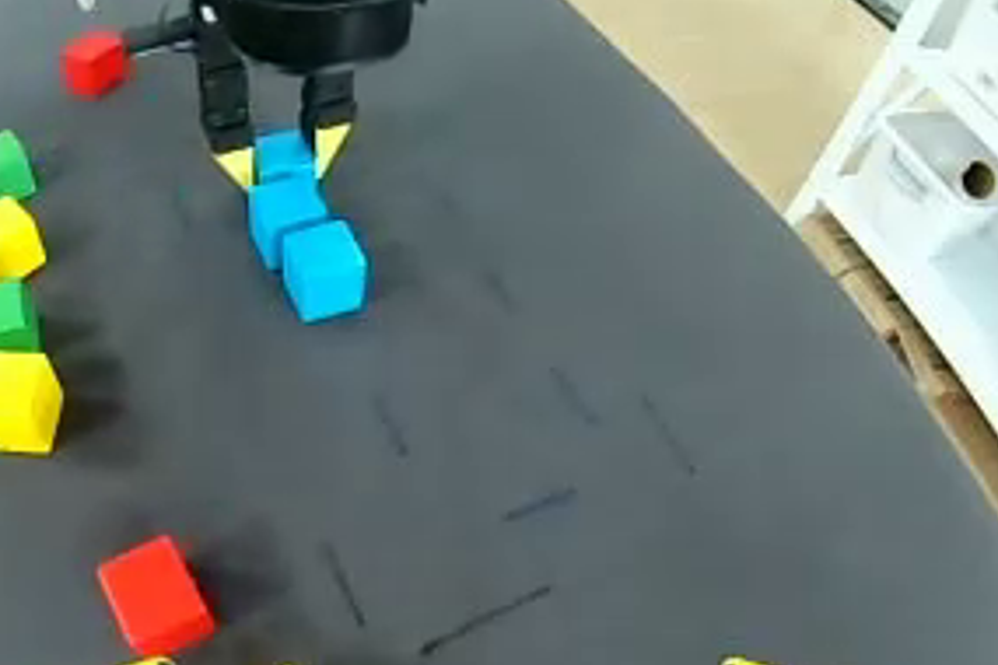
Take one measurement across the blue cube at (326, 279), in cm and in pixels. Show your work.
True span ≈ 4.0 cm
Opposite edges: (314, 227), (335, 312)
Span in the image = √((335 − 314)² + (312 − 227)²) = 88 px
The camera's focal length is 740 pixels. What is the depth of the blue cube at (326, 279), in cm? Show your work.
Depth = focal length × true span / span in the image = 740 × 4.0 / 88 = 33.6 cm
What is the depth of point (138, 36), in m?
0.252
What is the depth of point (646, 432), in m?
0.333
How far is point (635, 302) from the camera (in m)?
0.374
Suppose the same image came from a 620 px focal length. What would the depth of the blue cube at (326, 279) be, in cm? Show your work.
Depth = focal length × true span / span in the image = 620 × 4.0 / 88 = 28.2 cm
